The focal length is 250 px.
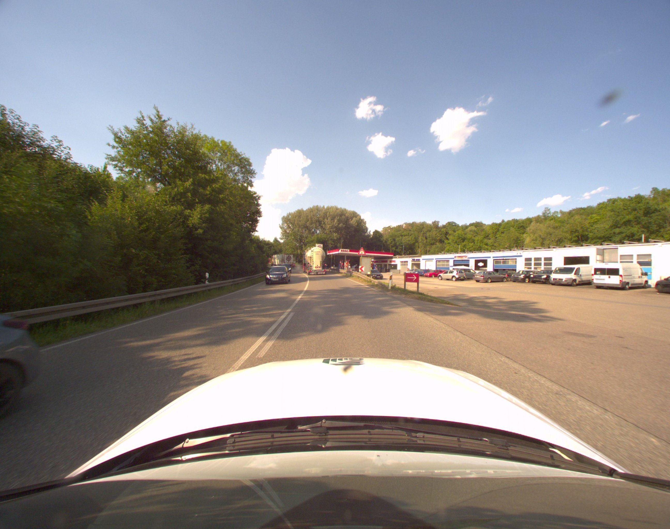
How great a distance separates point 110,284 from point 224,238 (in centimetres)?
1256

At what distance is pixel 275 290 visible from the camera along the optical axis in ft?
49.5

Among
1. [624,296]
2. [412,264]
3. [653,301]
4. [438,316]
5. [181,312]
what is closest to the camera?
[438,316]

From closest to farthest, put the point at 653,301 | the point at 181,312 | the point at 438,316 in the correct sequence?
the point at 438,316 → the point at 181,312 → the point at 653,301

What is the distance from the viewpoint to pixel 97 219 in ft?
32.8

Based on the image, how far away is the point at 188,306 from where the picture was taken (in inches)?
392

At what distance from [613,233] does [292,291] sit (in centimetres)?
8847

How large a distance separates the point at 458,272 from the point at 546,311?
24.1m

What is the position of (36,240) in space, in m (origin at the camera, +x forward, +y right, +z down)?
(6.42, -7.78, -0.57)

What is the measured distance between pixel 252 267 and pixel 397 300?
23.6 m

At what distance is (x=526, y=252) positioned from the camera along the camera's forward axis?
35.3m

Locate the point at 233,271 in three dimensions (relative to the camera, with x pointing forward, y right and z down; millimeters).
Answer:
(21238, -9003, 724)

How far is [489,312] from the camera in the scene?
9.69m

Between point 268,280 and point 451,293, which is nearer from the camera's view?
point 451,293

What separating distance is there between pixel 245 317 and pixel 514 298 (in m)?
17.1

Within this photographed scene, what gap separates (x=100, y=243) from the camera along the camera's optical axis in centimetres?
832

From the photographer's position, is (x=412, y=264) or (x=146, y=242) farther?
(x=412, y=264)

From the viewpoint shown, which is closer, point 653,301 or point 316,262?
point 653,301

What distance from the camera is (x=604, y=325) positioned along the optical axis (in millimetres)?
8587

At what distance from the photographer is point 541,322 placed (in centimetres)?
797

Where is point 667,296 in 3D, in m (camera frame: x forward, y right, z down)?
(17.93, 23.46, 2.37)

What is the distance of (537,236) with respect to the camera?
76975 mm

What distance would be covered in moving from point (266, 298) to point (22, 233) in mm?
7434
